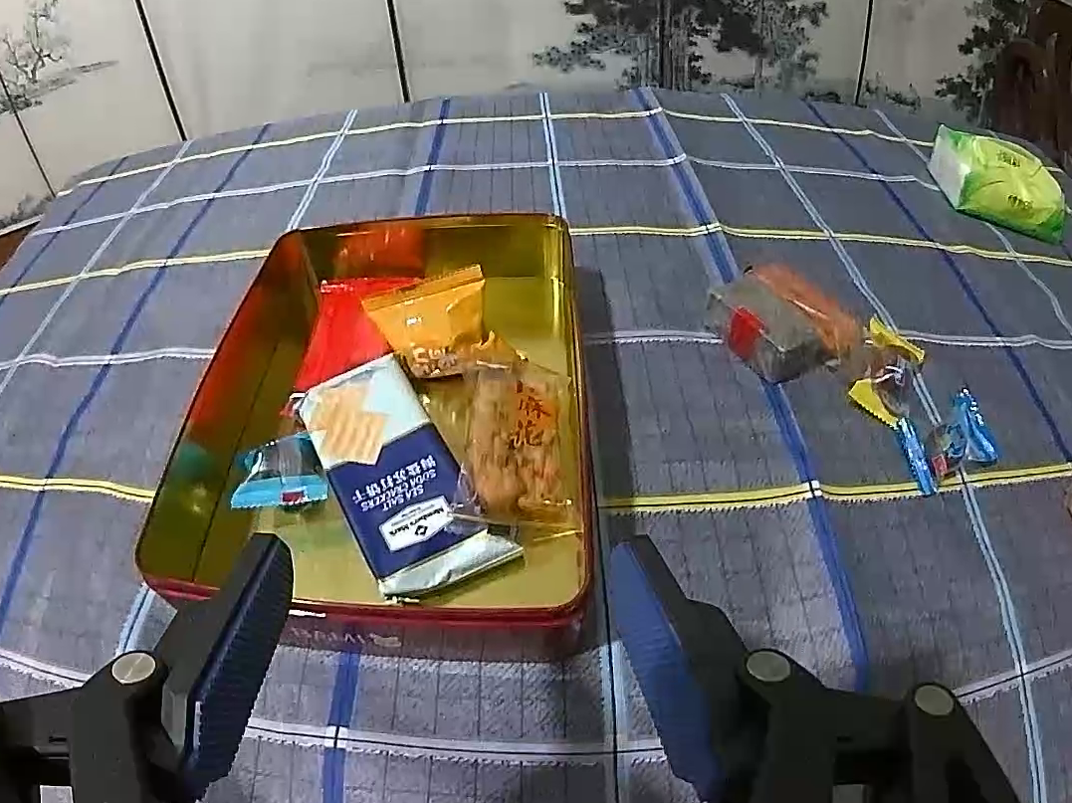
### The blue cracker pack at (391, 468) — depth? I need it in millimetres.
about 266 millimetres

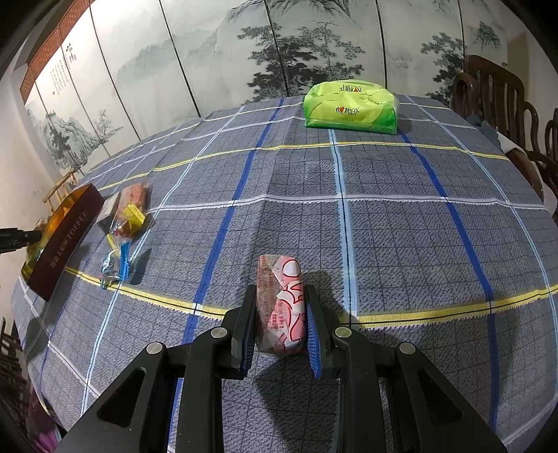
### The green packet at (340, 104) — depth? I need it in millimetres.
about 246 millimetres

